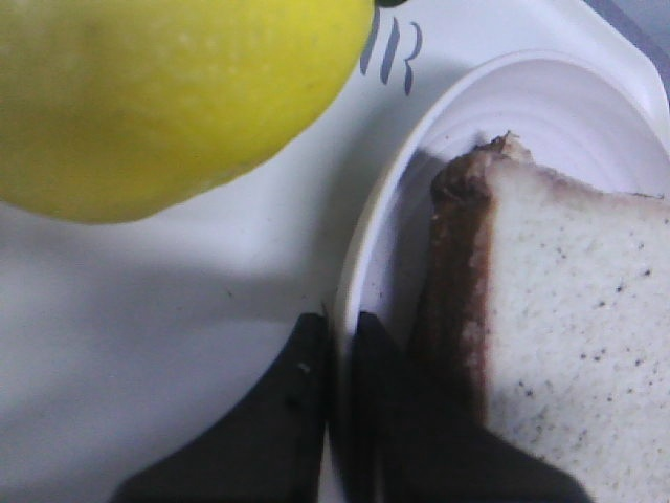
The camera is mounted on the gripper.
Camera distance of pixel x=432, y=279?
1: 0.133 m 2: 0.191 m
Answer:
1: 0.133 m
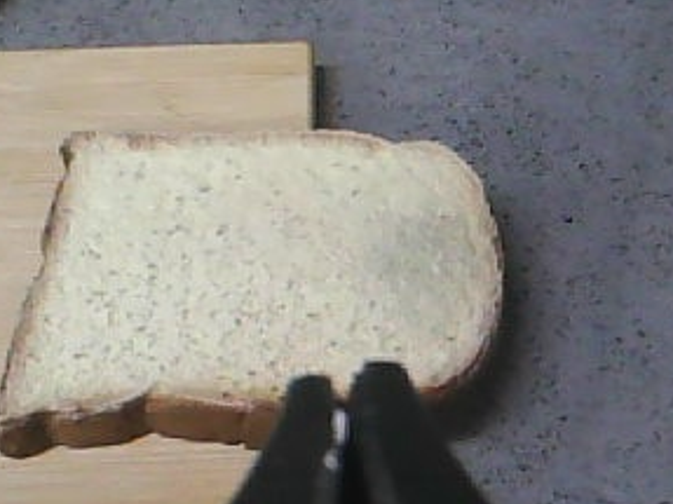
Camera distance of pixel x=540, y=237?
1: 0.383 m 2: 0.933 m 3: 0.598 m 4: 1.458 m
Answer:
1: 0.383 m
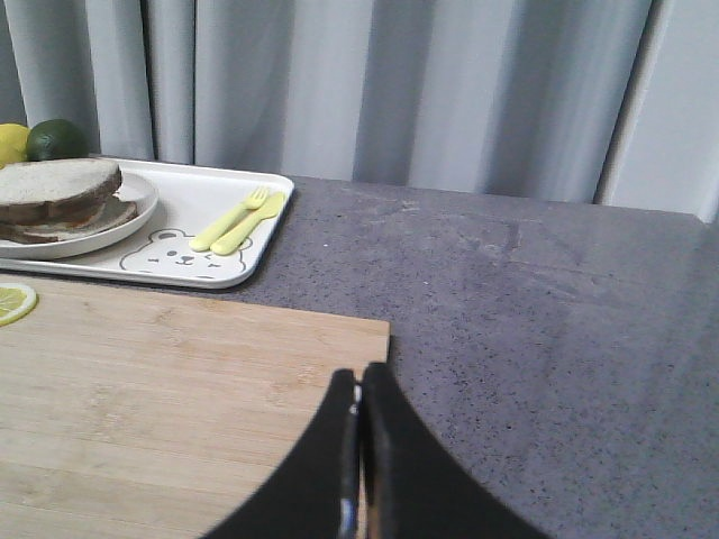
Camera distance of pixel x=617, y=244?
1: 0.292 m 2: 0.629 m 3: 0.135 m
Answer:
2: 0.629 m
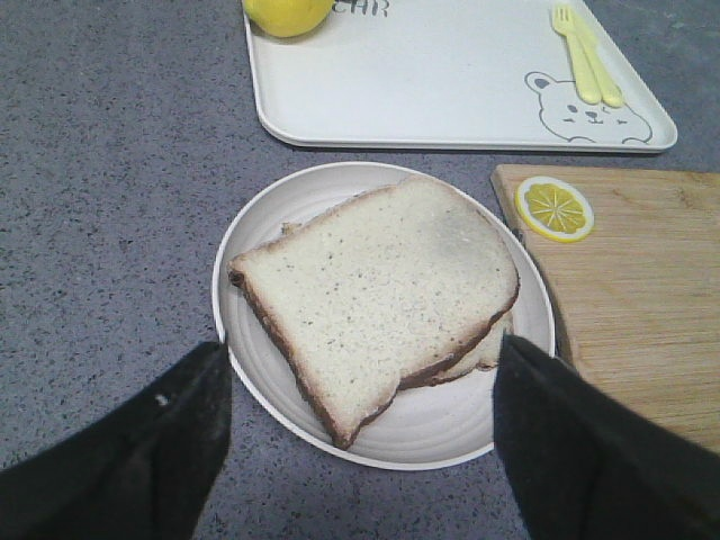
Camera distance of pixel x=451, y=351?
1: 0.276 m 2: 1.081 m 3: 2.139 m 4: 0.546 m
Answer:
1: 0.276 m
